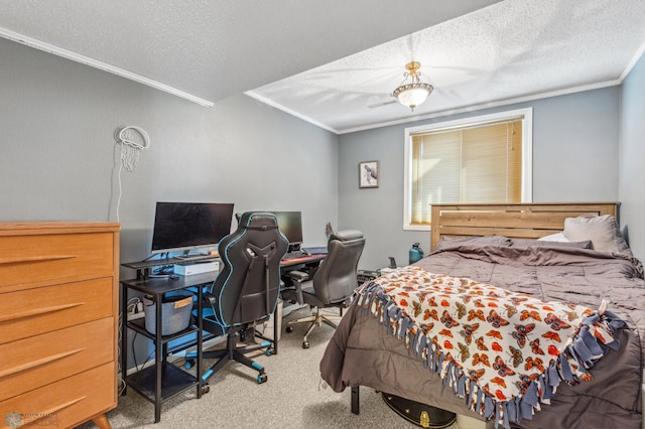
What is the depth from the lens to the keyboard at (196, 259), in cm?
245.6
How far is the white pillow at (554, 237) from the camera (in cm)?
295.9
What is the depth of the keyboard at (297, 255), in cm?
339.5
